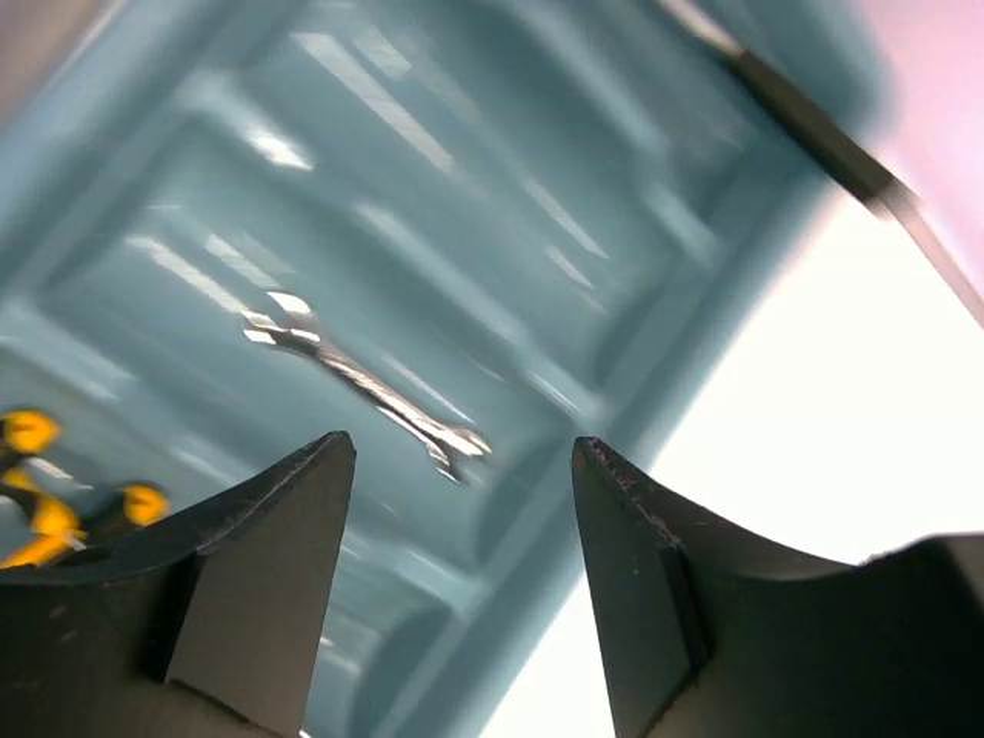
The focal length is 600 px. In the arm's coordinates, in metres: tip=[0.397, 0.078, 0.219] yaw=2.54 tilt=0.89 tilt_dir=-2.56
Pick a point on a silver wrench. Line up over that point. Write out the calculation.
Silver wrench: pixel (299, 337)
Where the gripper would land: (329, 383)
Offset right in the picture ≈ -0.015 m
Offset up in the picture ≈ 0.025 m
Picture right, in the arm's axes = (cos(yaw), sin(yaw)) = (cos(2.54), sin(2.54)) = (-0.824, 0.566)
Picture up, in the arm's axes = (-sin(yaw), cos(yaw)) = (-0.566, -0.824)
Move = offset right × picture right + offset up × picture up = -0.015 × (-0.824, 0.566) + 0.025 × (-0.566, -0.824) = (-0.002, -0.029) m
Target = tip + move = (0.397, 0.078) + (-0.002, -0.029) = (0.395, 0.049) m
Distance to move = √((-0.002)² + (-0.029)²) = 0.029 m
Lined up to begin with (within 0.02 m)? 0.029 ≥ 0.02, so no
